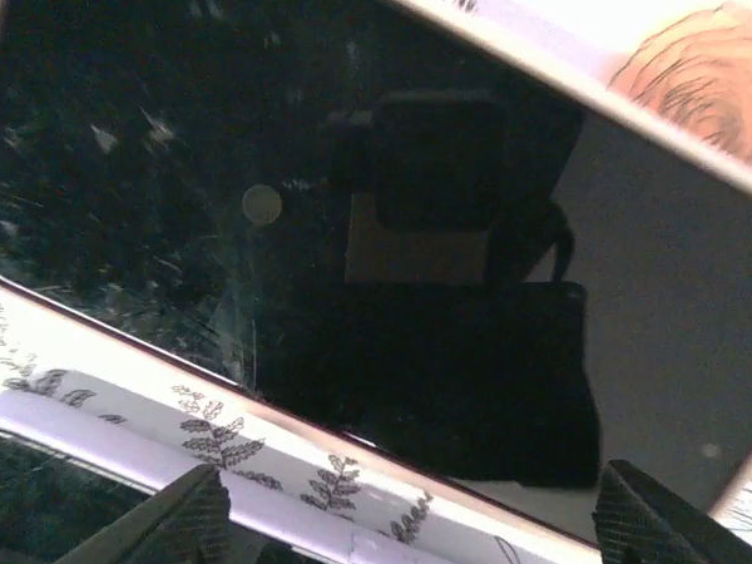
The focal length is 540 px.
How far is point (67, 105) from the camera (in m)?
0.094
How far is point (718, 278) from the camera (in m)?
0.101
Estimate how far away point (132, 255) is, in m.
0.100
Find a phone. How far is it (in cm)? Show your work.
Pixel: (543, 331)
Endpoints: (305, 418), (472, 45)
Size in the image = √((472 − 305)² + (418 − 45)²) = 409 px
Real size ≈ 7.7 cm
Distance = focal length × real size / size in the image = 540 × 7.7 / 409 = 10.2 cm
